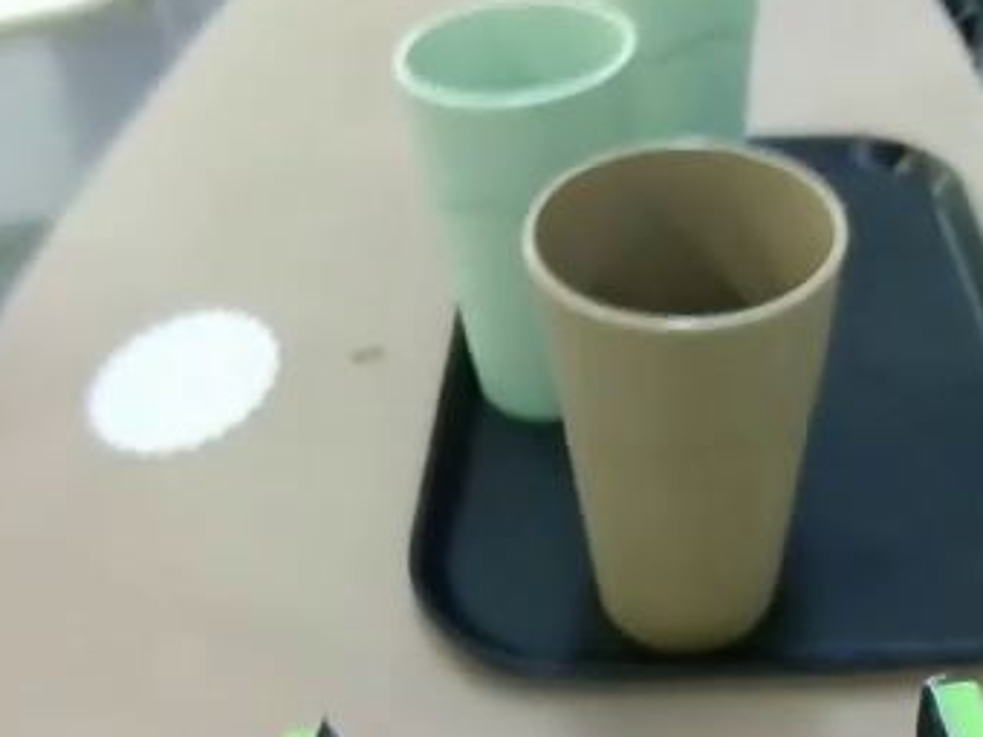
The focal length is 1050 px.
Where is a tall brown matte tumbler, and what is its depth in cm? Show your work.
Position in the image: (680, 264)
Edge pixels: (565, 422), (822, 366)
Size in pixels = √((822 − 565)² + (422 − 366)²) = 263 px
Actual size ≈ 7.4 cm
Distance from the camera = focal length × actual size ÷ size in pixels = 1050 × 7.4 ÷ 263 = 29.5 cm
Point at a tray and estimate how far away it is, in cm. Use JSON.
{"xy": [943, 541], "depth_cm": 38.8}
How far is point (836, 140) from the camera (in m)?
0.588
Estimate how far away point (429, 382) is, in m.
0.481
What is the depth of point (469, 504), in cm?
42.4
